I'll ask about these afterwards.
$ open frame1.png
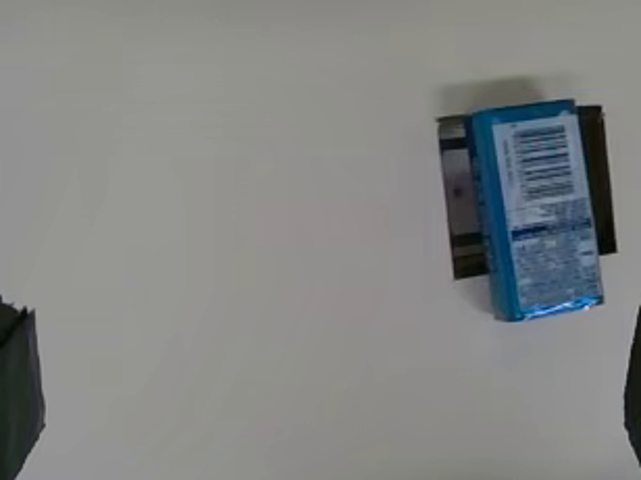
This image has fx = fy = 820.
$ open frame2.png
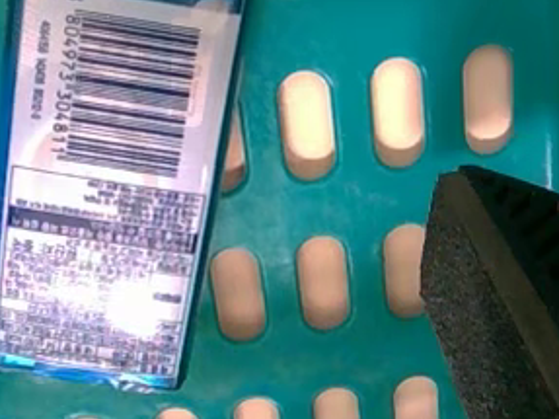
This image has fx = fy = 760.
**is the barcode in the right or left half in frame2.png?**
left

